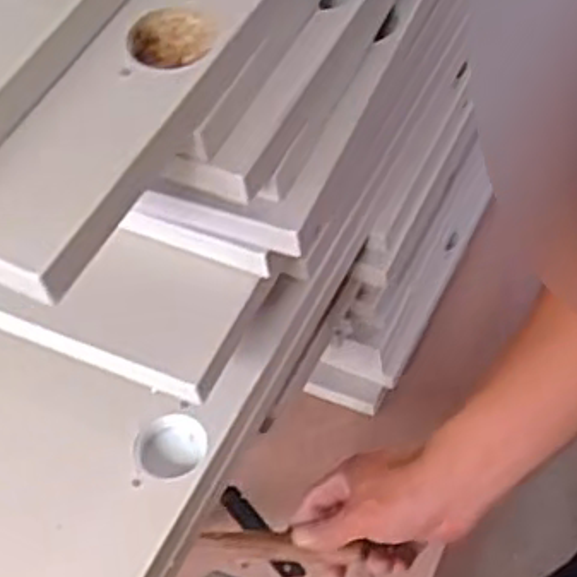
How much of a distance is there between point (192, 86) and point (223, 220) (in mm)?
75

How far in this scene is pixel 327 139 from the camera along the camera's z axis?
1.520 ft

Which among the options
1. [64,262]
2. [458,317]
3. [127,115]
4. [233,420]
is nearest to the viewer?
[64,262]

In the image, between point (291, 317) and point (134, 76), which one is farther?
point (291, 317)

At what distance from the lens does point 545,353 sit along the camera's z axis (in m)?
0.544

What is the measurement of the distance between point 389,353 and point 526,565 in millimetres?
843

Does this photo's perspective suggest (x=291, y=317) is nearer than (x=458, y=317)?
Yes

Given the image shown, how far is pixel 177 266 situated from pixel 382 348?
1.056ft

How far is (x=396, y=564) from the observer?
0.652 meters

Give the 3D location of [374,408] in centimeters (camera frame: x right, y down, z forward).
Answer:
(7.2, 10.1, 82.4)

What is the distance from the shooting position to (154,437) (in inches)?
19.88

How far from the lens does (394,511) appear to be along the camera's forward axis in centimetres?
59.7

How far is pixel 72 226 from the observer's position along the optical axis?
1.157 ft

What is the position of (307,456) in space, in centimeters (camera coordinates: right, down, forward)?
(1.5, 13.9, 81.0)

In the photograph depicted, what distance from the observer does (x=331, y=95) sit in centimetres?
45.8

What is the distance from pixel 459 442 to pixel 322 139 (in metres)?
0.208

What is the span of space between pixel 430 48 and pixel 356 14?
0.471 feet

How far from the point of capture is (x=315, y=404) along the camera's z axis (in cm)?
82.8

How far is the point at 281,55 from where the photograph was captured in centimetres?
43.1

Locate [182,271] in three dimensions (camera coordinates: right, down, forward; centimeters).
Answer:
(-5.2, -0.8, 49.2)

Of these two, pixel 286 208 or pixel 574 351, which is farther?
pixel 574 351

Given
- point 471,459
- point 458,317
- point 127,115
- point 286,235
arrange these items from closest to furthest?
point 127,115, point 286,235, point 471,459, point 458,317

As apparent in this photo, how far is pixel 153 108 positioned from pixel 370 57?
5.85 inches
